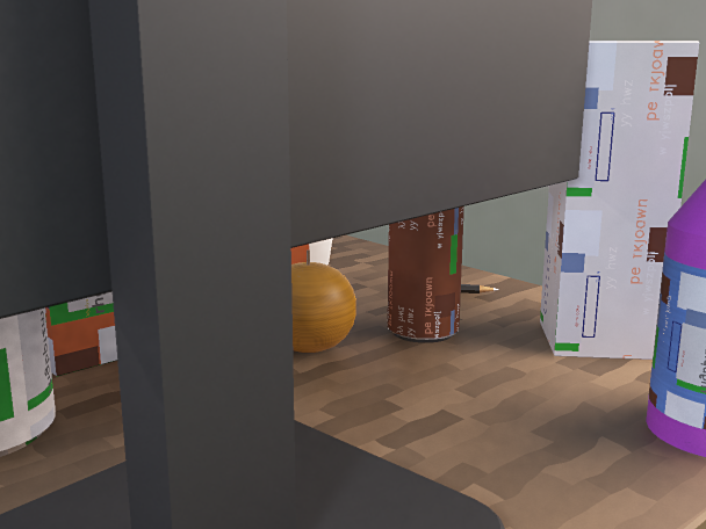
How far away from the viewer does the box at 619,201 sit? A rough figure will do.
It's roughly 49 cm from the lens.
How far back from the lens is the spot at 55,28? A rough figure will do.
22 cm from the camera.
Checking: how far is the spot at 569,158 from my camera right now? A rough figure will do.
Somewhere near 47 cm.
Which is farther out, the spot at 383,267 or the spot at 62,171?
The spot at 383,267 is more distant.
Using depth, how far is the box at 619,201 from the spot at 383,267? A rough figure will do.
They're about 29 cm apart.
